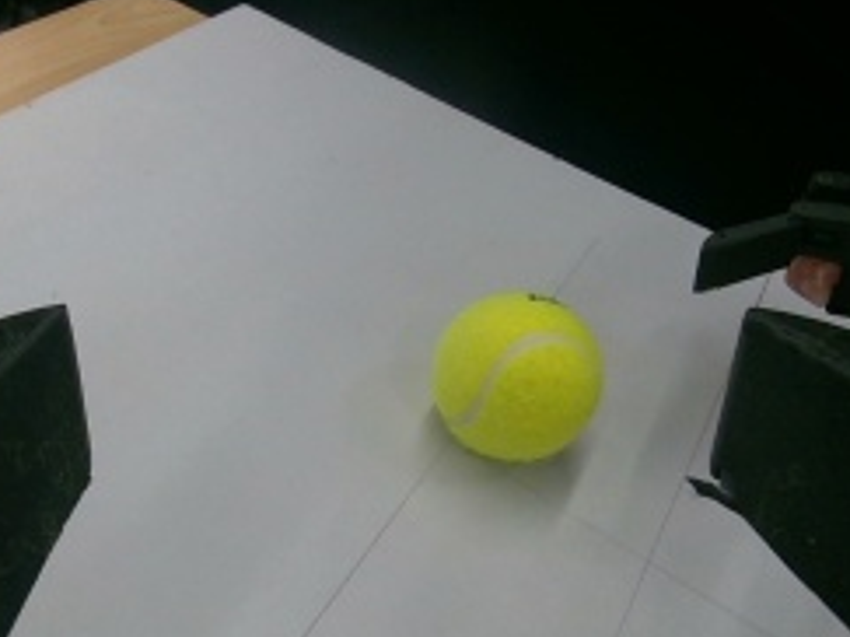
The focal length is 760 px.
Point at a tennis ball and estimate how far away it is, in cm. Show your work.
Location: (519, 376)
Edge pixels: (431, 376), (603, 376)
Apparent size = 603 - 431 = 172 px
Real size ~ 6.4 cm
Distance = focal length * real size / apparent size = 760 * 6.4 / 172 = 28.3 cm
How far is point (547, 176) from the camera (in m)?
0.470
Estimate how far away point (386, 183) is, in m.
0.433
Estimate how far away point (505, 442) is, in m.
0.286
